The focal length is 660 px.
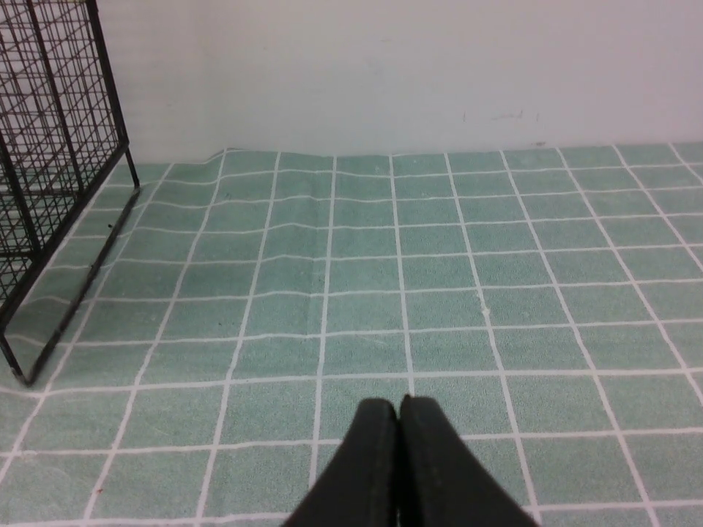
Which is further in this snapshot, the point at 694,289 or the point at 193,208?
the point at 193,208

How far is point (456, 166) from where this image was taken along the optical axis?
56.2cm

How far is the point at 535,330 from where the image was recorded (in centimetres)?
37.8

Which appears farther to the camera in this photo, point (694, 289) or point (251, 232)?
point (251, 232)

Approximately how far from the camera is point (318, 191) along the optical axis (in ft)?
1.757

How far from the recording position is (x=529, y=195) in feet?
1.687

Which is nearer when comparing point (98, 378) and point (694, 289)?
point (98, 378)

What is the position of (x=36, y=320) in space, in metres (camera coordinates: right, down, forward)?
(-0.186, 0.034, 0.401)

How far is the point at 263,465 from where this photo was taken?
11.94 inches

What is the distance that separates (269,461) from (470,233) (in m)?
0.236

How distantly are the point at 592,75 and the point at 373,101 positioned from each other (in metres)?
0.185

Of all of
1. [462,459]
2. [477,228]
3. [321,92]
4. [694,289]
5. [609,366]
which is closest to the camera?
[462,459]

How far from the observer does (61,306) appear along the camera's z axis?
0.415 m

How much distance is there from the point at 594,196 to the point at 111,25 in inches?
15.59

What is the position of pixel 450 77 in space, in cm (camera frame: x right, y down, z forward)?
(8.3, -15.5, 55.4)

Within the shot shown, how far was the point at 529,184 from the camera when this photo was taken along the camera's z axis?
528mm

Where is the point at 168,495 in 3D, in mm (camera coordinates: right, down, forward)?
(-80, 101, 292)

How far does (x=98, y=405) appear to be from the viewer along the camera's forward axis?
340 mm

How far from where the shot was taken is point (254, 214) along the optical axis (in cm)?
50.7

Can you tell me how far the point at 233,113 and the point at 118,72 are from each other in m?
0.095

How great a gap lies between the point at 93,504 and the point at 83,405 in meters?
0.064

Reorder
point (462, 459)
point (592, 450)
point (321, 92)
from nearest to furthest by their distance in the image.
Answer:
point (462, 459) < point (592, 450) < point (321, 92)

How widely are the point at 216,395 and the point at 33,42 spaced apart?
0.323m
